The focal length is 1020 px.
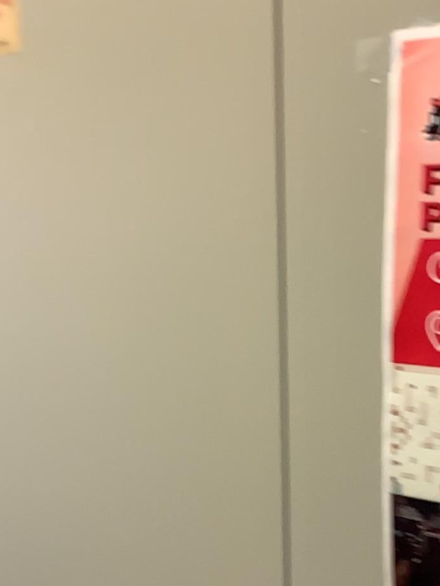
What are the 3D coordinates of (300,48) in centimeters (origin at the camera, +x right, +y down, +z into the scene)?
(5, -15, 65)

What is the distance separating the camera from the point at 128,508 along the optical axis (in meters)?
0.80

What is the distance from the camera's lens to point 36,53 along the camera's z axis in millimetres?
821

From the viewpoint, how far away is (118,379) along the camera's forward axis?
0.79 meters

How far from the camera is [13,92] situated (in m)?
0.84

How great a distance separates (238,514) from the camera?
725 millimetres

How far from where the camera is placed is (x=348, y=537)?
0.66 m

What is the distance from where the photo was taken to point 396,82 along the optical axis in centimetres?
61

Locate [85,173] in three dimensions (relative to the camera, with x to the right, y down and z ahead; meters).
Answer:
(-0.10, -0.09, 0.80)

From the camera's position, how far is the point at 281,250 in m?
0.68

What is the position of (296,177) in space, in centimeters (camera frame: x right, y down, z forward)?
(5, -7, 67)

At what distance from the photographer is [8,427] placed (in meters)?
0.89
